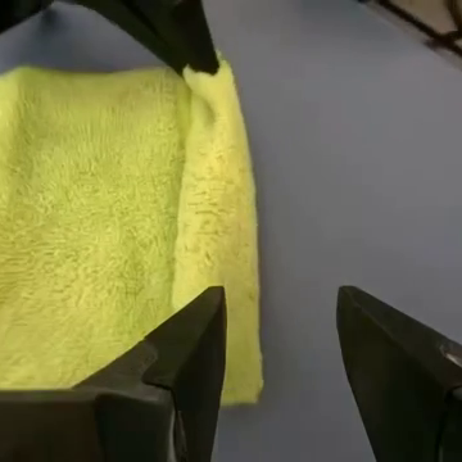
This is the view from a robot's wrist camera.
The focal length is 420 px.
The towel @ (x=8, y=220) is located 133 millimetres from the end effector's fingertips.
